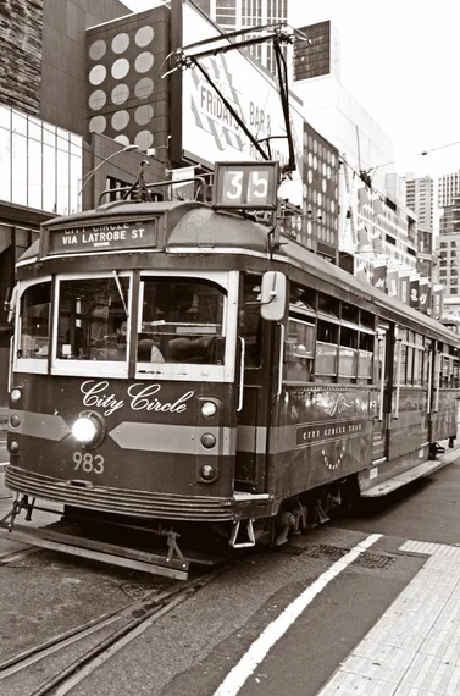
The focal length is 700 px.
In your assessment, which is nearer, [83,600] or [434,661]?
[434,661]

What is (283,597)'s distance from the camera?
224 inches

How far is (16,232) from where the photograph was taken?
98.9ft

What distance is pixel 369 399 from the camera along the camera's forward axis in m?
8.83

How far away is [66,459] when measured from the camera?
581 centimetres

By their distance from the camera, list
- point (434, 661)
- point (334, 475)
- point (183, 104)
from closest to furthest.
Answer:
1. point (434, 661)
2. point (334, 475)
3. point (183, 104)

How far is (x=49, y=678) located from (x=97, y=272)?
3122 mm

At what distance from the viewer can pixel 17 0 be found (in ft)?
109

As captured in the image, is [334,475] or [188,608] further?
[334,475]

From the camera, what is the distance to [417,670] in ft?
14.2

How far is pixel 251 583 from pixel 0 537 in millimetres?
2258

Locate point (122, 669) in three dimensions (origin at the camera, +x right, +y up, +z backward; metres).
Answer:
(-0.64, -1.92, -4.18)

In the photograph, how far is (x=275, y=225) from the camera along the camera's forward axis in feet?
19.5

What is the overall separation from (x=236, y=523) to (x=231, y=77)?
4203cm

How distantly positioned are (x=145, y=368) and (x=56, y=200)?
97.1ft

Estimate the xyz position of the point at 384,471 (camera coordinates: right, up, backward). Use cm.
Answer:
(227, -181, -1024)

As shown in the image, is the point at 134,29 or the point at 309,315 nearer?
the point at 309,315

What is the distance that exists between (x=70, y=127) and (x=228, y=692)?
4152 centimetres

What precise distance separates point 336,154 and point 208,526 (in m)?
75.0

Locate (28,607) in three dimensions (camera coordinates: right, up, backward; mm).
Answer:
(-1478, -1903, -5120)

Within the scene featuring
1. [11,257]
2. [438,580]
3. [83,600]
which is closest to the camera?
[83,600]

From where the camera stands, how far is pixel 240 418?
5.93 meters

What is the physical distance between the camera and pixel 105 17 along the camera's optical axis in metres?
43.4
